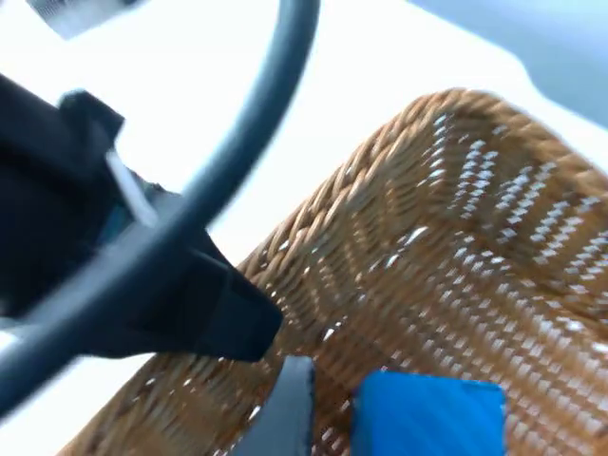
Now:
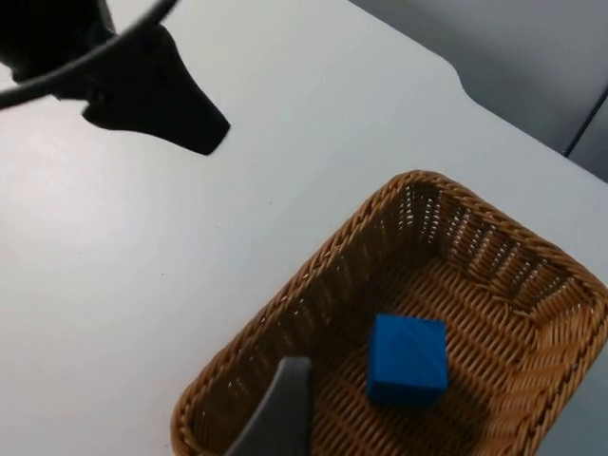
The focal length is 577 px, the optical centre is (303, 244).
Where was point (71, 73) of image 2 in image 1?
moved
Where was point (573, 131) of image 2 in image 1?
out of view
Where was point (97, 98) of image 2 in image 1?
moved
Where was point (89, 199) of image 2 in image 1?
hidden
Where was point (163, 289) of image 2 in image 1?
hidden
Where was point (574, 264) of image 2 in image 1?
out of view
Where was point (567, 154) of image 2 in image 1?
out of view
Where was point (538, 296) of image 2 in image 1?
out of view
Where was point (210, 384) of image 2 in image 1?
out of view
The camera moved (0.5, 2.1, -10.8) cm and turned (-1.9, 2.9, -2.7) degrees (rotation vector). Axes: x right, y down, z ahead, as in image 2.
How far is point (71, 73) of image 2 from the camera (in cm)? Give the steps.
Match in image 1: it moved, so can't triangulate
Depth by eye ≈ 22.1 cm
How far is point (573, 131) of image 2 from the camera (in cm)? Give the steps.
Match in image 1: out of view, so can't triangulate
Depth by eye ≈ 61.8 cm
